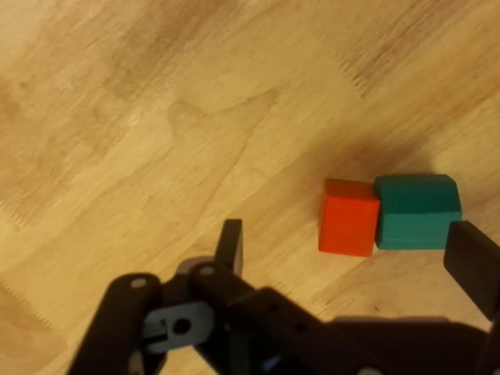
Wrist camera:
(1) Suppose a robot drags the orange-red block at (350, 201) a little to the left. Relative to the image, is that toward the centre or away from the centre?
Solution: toward the centre
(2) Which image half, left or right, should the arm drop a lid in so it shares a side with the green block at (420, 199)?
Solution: right
